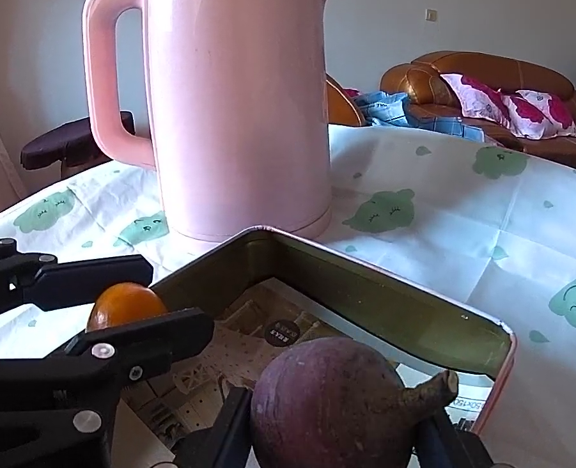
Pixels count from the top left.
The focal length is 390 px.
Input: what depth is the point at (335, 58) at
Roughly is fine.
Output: Approximately 238 cm
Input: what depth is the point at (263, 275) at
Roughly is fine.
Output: Approximately 23 cm
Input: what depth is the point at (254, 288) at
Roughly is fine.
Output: Approximately 23 cm
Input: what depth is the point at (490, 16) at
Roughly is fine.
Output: Approximately 247 cm
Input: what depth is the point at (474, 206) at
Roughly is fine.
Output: Approximately 29 cm
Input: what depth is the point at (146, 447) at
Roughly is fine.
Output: Approximately 15 cm
